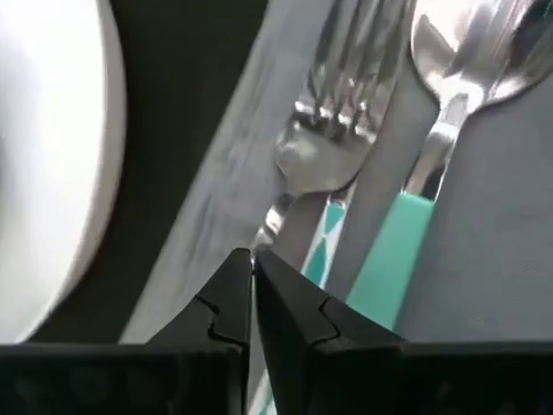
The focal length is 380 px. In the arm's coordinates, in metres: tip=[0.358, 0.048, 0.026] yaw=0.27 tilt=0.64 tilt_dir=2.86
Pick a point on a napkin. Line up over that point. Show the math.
Napkin: at (502, 277)
Where the gripper would land: (291, 257)
Gap right in the picture: about 0.059 m
Gap up in the picture: about 0.000 m
Picture right, in the arm's axes = (cos(yaw), sin(yaw)) = (cos(0.27), sin(0.27)) = (0.964, 0.267)
Picture up, in the arm's axes = (-sin(yaw), cos(yaw)) = (-0.267, 0.964)
Move = gap right * picture right + gap up * picture up = 0.059 * (0.964, 0.267) + 0.000 * (-0.267, 0.964) = (0.057, 0.016) m
Goal = tip + move = (0.358, 0.048) + (0.057, 0.016) = (0.415, 0.064) m
Distance to move = sqrt(0.057^2 + 0.016^2) = 0.059 m
Already lined up (within 0.02 m)? 0.059 >= 0.02, so no
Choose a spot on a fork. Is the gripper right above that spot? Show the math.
Fork: at (325, 131)
Where the gripper would land: (291, 257)
Gap right in the picture: about 0.011 m
Gap up in the picture: about 0.042 m
Picture right, in the arm's axes = (cos(yaw), sin(yaw)) = (cos(0.27), sin(0.27)) = (0.964, 0.267)
Picture up, in the arm's axes = (-sin(yaw), cos(yaw)) = (-0.267, 0.964)
Move = gap right * picture right + gap up * picture up = 0.011 * (0.964, 0.267) + 0.042 * (-0.267, 0.964) = (-0.001, 0.043) m
Goal = tip + move = (0.358, 0.048) + (-0.001, 0.043) = (0.357, 0.091) m
Distance to move = sqrt((-0.001)^2 + 0.043^2) = 0.043 m
Lined up (within 0.02 m)? 0.043 >= 0.02, so no
